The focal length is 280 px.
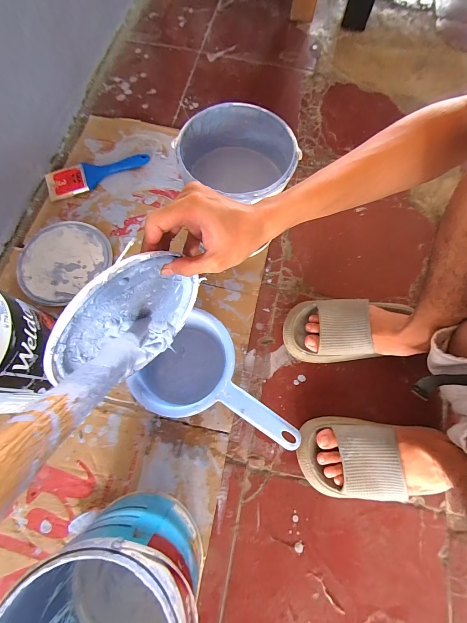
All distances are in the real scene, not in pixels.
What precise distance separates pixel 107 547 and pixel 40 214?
595 millimetres

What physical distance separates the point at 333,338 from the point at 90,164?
0.62 metres

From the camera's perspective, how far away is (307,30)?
79.2 cm

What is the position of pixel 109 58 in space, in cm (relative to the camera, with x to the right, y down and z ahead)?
(-31.3, -64.0, 70.1)

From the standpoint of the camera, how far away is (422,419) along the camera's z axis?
469 millimetres

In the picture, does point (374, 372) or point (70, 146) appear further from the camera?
point (70, 146)

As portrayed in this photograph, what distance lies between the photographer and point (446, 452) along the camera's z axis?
354 millimetres

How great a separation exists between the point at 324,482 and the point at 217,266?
1.207ft

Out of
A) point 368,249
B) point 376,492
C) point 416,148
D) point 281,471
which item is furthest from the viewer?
point 368,249

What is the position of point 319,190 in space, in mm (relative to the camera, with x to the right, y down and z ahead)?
(86, -121, 277)

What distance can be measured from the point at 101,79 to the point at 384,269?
813 millimetres

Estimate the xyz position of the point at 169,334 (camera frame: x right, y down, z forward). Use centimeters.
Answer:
(-8.6, 3.1, 36.8)

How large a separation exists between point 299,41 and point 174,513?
1139mm

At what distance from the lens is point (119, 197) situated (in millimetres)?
588

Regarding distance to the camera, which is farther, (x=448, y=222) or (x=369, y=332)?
(x=369, y=332)

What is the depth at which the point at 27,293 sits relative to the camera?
1.683 feet

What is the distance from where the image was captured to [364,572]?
402 mm

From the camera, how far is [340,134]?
67.1 cm

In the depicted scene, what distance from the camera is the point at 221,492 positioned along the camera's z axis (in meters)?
0.43

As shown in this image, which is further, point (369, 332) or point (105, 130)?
point (105, 130)

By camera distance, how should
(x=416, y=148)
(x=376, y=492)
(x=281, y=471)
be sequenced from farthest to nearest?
(x=281, y=471) > (x=376, y=492) > (x=416, y=148)

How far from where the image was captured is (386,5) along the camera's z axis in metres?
0.83

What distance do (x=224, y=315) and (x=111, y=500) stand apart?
1.128 feet
